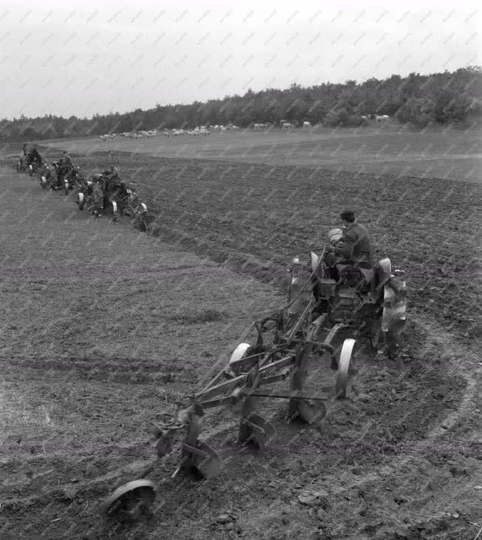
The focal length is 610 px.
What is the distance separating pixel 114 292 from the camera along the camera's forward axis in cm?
1060

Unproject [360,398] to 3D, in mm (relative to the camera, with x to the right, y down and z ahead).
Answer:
(1290, 1386, 6594)

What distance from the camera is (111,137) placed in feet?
239

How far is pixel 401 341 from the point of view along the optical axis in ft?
25.6

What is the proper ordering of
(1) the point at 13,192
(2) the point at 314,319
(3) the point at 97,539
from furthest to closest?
(1) the point at 13,192, (2) the point at 314,319, (3) the point at 97,539

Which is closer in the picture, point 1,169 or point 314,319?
point 314,319

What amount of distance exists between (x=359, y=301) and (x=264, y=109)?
223 ft

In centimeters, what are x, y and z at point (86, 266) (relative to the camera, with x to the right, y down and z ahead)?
(-315, -7, 1241)

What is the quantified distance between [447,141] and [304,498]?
36644 millimetres

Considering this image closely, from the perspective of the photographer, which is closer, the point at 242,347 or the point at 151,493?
the point at 151,493

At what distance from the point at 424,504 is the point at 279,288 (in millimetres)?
5920

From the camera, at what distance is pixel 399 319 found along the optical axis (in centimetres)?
742

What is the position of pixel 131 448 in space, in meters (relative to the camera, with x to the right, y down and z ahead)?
(-1.02, 1.66, 5.68)

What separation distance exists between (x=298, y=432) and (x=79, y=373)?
290cm

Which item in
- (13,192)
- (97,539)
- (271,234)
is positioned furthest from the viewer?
(13,192)

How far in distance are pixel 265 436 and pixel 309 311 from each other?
6.40ft

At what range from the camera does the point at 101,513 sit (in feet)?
14.8

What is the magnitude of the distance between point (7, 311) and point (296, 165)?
23269 mm

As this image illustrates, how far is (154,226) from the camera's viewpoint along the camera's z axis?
15961 mm

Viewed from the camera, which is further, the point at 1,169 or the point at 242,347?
the point at 1,169

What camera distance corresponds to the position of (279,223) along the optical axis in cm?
1595

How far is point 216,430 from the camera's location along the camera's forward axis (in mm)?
5988

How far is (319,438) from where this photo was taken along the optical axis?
5.84 meters
